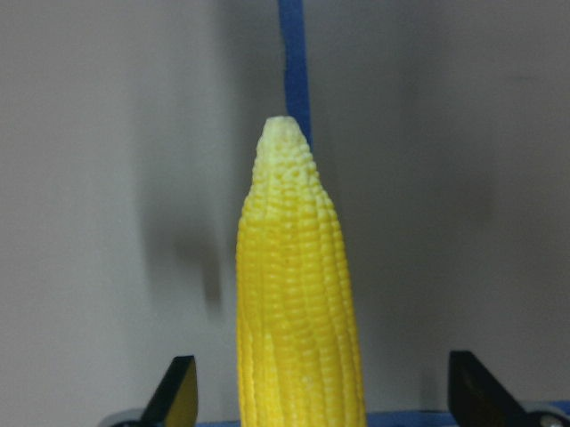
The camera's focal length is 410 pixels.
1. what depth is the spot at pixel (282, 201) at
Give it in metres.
~0.131 m
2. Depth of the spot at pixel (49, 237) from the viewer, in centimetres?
~17.0 cm
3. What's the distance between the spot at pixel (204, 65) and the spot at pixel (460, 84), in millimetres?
~99 mm
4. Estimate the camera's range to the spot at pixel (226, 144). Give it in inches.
~6.4 in
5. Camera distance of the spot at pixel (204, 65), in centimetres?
~15.8 cm
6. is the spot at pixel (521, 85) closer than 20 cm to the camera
yep
